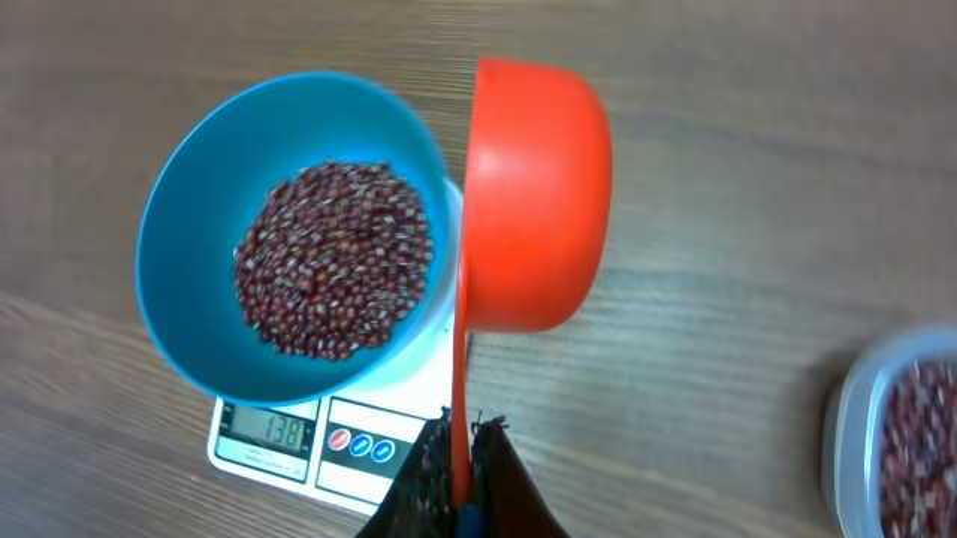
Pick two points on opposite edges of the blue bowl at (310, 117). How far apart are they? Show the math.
Actual size: about 16.1 cm
Edge pixels: (136, 252), (448, 226)
Apparent size = sqrt((448 - 136)^2 + (252 - 226)^2) = 313 px
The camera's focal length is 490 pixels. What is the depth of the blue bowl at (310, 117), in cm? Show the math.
Depth = focal length * actual size / apparent size = 490 * 16.1 / 313 = 25.2 cm
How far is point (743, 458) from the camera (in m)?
0.259
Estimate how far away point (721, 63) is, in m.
0.313
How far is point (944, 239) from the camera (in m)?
0.264
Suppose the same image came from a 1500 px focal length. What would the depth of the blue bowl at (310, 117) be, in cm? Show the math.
Depth = focal length * actual size / apparent size = 1500 * 16.1 / 313 = 77.2 cm
